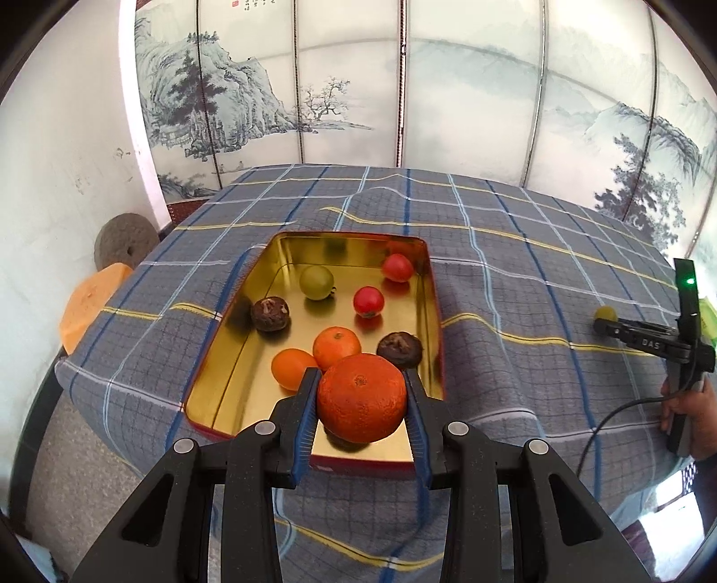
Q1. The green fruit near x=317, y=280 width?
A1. 1.4 inches

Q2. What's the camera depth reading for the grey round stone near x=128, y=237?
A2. 43.5 inches

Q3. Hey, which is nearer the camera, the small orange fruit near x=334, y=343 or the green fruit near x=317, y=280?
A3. The small orange fruit

